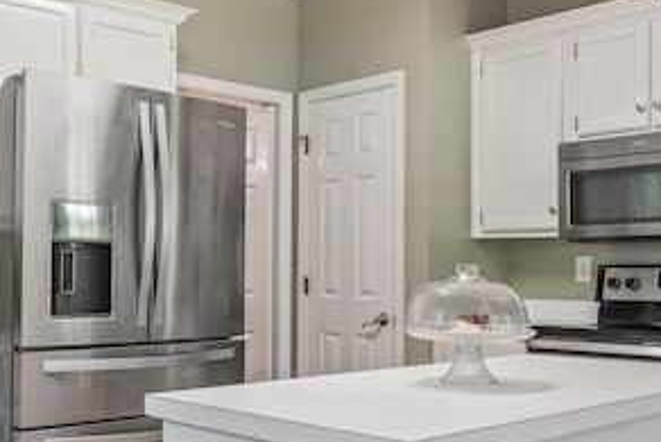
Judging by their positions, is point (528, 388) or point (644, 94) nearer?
point (528, 388)

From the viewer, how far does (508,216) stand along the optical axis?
4097 mm

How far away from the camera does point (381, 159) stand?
4.24 meters

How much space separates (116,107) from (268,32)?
1.73 m

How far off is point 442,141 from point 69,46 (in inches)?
66.7

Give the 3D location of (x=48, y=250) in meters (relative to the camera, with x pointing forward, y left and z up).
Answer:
(2.86, 0.91, -0.10)

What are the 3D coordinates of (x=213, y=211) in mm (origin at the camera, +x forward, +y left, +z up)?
(3306, 434, 30)

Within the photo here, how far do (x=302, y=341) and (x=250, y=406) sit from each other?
304 cm

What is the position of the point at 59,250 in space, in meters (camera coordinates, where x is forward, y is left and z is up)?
(2.91, 0.89, -0.10)

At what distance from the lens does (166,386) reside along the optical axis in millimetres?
3114

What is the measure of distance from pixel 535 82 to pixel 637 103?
1.69 feet

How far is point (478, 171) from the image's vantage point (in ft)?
13.8

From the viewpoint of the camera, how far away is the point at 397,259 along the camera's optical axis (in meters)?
4.11

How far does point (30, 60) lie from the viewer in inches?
134

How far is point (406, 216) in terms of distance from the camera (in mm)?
4110

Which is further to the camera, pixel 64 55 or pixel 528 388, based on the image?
pixel 64 55

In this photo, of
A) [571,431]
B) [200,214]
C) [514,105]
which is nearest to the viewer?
[571,431]

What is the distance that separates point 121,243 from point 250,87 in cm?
168

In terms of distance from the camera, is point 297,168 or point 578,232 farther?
point 297,168

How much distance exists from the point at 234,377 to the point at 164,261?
528mm

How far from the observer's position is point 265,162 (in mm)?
4670

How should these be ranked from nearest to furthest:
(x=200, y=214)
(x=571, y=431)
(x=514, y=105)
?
(x=571, y=431) < (x=200, y=214) < (x=514, y=105)

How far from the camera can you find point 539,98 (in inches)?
158
